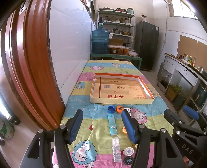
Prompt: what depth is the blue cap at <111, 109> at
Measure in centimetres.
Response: 31.2 centimetres

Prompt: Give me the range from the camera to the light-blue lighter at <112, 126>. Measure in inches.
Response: 9.4 inches

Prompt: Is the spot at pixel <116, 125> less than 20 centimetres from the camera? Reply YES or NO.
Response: NO

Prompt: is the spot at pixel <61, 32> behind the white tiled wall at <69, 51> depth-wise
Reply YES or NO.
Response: NO

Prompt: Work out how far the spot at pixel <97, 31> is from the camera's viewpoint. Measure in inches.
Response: 35.0 inches

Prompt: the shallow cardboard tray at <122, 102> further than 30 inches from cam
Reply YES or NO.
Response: NO

